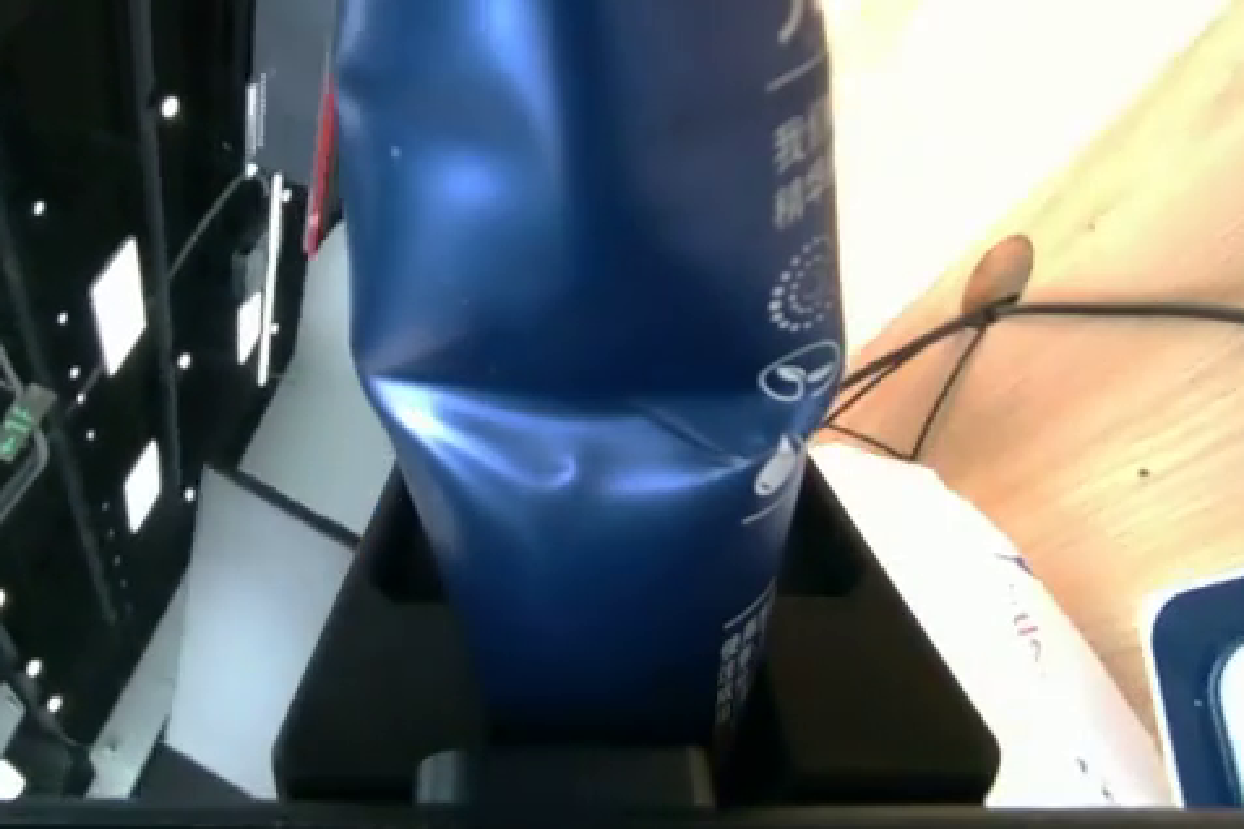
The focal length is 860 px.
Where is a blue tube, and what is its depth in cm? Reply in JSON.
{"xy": [580, 272], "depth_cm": 5.2}
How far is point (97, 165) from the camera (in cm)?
356.0
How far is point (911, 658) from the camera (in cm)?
7.5
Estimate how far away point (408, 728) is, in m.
0.069
